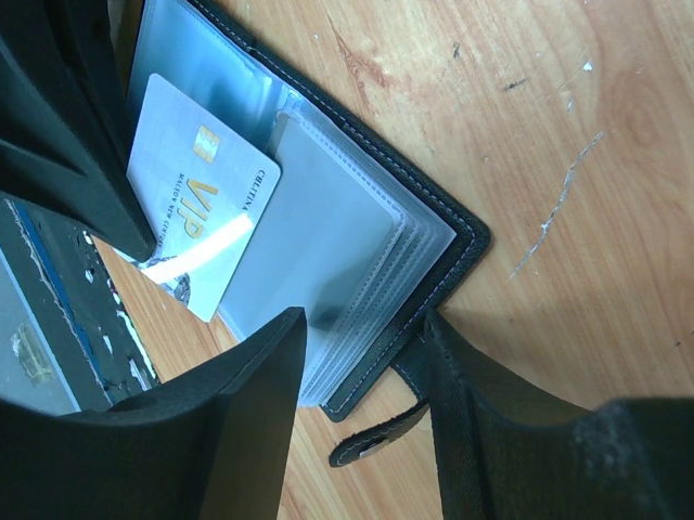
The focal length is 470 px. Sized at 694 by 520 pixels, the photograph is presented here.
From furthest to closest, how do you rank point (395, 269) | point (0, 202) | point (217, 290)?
1. point (0, 202)
2. point (217, 290)
3. point (395, 269)

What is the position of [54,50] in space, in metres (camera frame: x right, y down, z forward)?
(-0.095, -0.069, 0.158)

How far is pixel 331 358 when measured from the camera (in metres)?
0.160

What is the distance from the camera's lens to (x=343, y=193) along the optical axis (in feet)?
0.453

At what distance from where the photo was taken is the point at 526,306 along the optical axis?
0.129 meters

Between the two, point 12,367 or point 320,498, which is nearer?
point 320,498

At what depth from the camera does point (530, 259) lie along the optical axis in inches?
4.90

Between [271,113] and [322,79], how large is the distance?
0.020m

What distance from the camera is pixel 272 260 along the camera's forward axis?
164 mm

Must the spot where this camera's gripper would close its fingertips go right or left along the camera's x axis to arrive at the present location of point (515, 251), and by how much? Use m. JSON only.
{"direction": "right", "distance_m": 0.042}

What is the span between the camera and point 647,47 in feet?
0.314

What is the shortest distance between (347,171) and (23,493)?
109 mm

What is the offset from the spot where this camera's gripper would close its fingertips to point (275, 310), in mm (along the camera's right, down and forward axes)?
(-30, -1, 19)

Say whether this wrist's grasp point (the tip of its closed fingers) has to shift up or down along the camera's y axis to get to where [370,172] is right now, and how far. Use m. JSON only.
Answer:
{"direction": "up", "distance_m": 0.044}

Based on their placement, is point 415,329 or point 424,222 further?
point 415,329

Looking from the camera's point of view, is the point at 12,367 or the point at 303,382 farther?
the point at 12,367

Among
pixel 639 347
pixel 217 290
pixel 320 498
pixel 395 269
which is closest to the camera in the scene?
pixel 639 347

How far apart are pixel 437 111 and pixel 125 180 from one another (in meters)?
0.121

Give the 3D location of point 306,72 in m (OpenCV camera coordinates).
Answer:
(-0.013, -0.061, 0.152)

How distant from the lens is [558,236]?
4.65 inches

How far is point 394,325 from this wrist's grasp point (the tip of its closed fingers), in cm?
1.1

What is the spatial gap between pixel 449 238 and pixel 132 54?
15.1 cm

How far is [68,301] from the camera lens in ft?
1.020

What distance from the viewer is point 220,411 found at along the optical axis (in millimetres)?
73

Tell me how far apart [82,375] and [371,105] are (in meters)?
0.294

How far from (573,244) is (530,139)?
2.9cm

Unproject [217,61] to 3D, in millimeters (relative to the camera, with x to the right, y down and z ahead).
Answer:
(-44, -68, 161)
